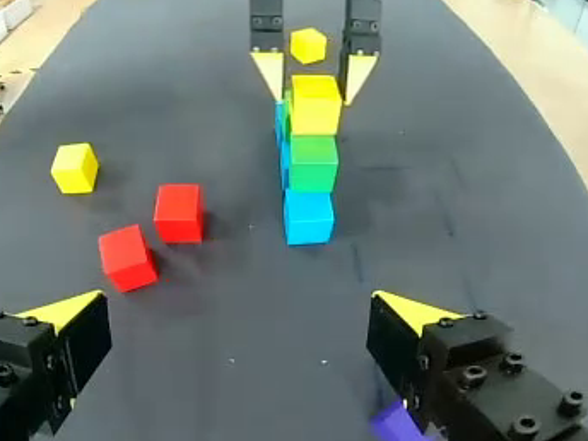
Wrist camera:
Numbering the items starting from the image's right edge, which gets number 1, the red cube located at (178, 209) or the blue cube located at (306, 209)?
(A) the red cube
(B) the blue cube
(B) the blue cube
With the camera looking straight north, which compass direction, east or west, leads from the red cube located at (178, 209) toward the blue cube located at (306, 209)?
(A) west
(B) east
(B) east
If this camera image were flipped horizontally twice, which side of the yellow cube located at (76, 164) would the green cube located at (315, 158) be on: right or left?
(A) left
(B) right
(B) right
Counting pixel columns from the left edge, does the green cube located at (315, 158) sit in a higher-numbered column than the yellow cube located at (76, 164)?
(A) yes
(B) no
(A) yes
